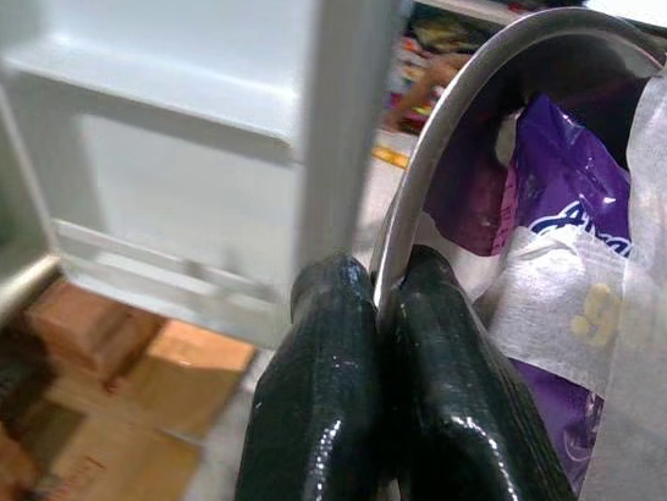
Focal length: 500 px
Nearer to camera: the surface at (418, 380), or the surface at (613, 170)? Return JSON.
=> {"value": "surface at (418, 380)"}
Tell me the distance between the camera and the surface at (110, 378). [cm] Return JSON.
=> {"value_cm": 87.9}
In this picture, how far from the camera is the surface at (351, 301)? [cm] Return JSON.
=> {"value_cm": 7.2}
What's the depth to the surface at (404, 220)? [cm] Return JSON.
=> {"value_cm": 8.4}
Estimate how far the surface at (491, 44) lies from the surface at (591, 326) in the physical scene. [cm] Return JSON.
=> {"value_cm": 6.5}
